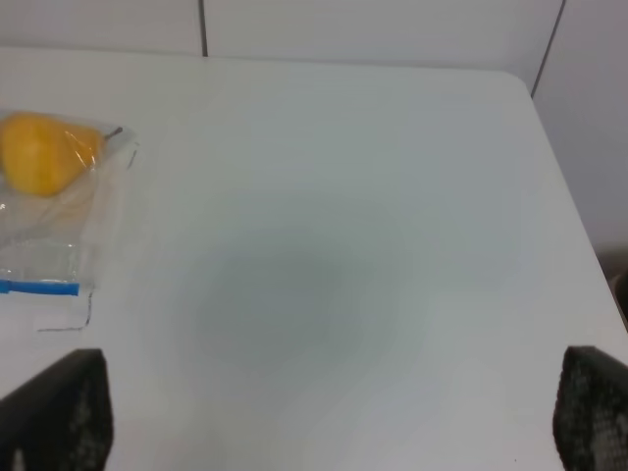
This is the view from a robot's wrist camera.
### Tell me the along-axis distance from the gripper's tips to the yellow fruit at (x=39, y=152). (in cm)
38.9 cm

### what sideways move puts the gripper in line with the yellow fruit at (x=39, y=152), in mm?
left by 217 mm

